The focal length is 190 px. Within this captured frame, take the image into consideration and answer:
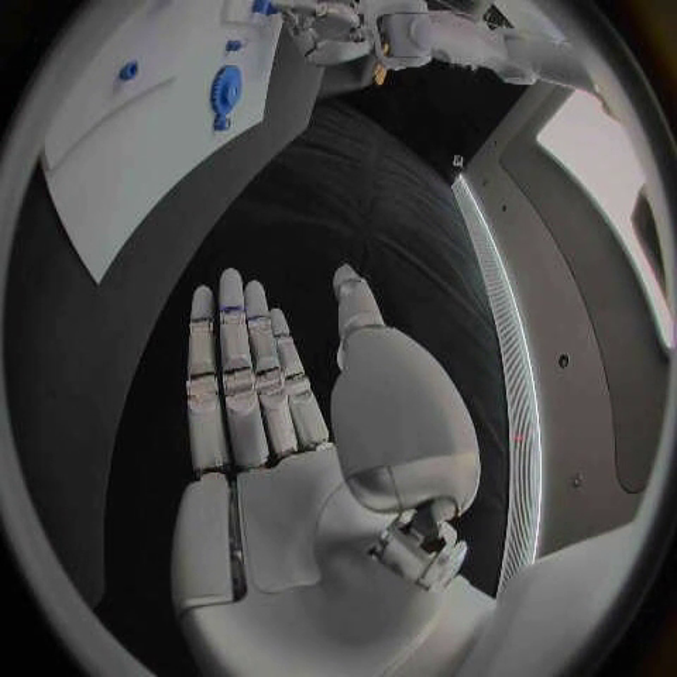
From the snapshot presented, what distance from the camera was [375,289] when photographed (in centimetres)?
39.0
